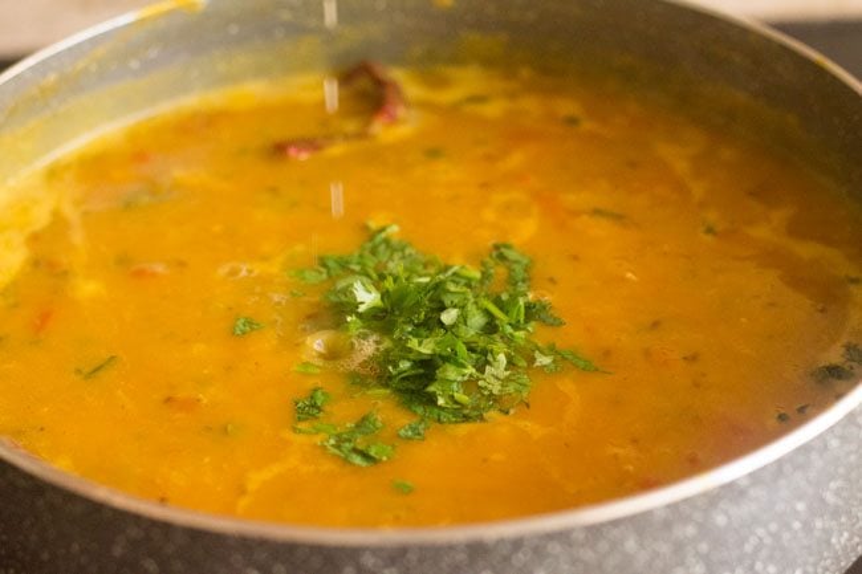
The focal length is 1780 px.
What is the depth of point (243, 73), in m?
0.56
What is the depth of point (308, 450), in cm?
41.0
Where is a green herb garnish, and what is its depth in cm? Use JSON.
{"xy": [431, 337], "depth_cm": 42.2}
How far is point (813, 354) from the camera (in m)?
0.44
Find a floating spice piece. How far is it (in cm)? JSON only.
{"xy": [377, 119], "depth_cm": 52.9}
